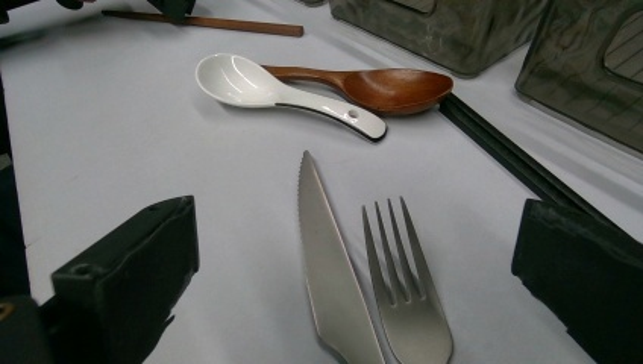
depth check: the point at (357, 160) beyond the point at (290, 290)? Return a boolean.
true
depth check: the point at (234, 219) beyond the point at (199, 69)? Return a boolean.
false
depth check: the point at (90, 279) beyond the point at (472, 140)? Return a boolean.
false
